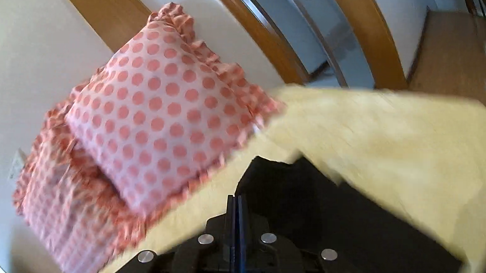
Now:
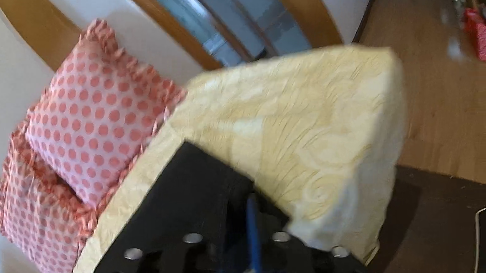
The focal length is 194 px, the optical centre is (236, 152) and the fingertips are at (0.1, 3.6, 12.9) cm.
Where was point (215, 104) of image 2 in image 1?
[348, 133]
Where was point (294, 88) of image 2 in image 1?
[459, 142]
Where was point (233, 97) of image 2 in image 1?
[373, 130]
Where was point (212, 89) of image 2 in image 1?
[331, 110]
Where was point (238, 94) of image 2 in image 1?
[379, 127]
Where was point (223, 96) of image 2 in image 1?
[357, 125]
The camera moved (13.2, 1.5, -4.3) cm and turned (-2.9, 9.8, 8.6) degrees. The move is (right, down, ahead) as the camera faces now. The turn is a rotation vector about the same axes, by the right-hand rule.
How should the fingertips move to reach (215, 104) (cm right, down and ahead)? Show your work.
In image 1: (348, 133)
Lens distortion: too large to triangulate
Depth ~ 28.5 cm
Right of the camera = (x - centre x) * depth / focal length = (215 - 236) * 28.5 / 194 = -3.1 cm
Down from the camera = (y - centre y) * depth / focal length = (104 - 152) * 28.5 / 194 = -7.1 cm
From the fingertips = (right, down, depth) - fingertips = (-3.1, -7.1, 28.5) - (0.1, 3.6, 12.9) = (-3.2, -10.7, 15.6) cm
Between the fingers? no
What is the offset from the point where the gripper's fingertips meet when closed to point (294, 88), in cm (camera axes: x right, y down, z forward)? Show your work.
In image 1: (459, 142)
Lens distortion: too large to triangulate
Depth ~ 17.7 cm
Right of the camera ~ 5.7 cm
Down from the camera ~ -6.2 cm
From the fingertips = (right, down, depth) - fingertips = (5.7, -6.2, 17.7) - (0.1, 3.6, 12.9) = (5.6, -9.8, 4.8) cm
Between the fingers? no
